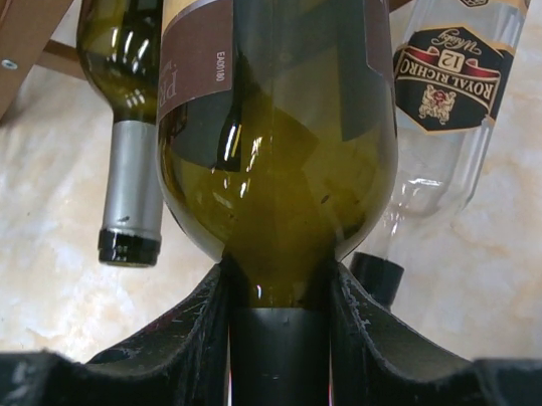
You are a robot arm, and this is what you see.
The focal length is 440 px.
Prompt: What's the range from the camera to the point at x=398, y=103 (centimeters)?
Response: approximately 22.8 cm

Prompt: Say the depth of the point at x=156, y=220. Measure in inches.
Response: approximately 8.3 in

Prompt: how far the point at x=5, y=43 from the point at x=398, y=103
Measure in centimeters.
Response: approximately 20.3 cm

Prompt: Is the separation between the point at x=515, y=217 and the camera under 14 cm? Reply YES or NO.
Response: NO

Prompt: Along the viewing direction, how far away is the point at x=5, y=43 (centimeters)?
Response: approximately 22.6 cm

